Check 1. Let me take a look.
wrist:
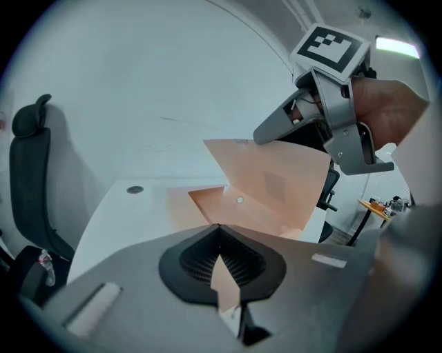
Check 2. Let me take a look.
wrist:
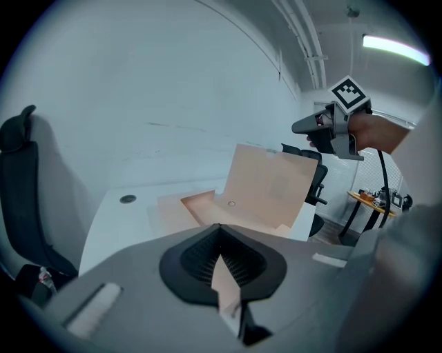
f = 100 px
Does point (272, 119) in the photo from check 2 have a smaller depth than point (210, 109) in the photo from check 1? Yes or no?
No

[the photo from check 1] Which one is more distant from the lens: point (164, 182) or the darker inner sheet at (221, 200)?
Point (164, 182)

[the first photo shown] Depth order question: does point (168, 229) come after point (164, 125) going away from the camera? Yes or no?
No

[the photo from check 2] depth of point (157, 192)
428 mm

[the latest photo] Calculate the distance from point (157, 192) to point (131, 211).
161 mm

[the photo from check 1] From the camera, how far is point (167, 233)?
215 mm

